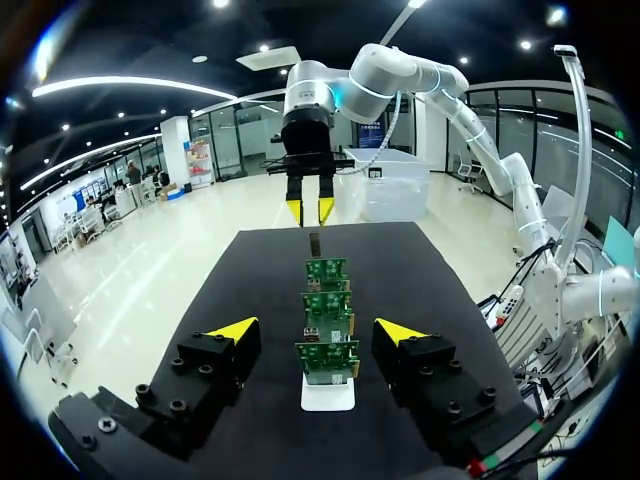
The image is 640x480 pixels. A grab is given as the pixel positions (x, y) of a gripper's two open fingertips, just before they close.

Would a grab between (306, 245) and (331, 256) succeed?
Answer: Yes

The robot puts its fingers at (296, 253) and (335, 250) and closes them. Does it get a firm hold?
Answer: Yes

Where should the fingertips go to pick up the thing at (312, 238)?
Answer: [[304, 251], [327, 249]]

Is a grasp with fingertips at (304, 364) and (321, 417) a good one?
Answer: No

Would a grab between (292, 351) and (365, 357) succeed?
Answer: Yes

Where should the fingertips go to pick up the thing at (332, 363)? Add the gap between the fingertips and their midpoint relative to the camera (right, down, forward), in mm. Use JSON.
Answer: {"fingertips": [[291, 353], [365, 351]], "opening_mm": 83, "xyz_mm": [7, 123, 213]}

